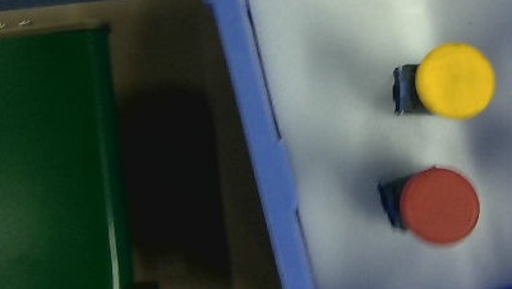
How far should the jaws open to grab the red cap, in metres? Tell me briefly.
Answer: Side to side, the width of the red cap is about 0.044 m.
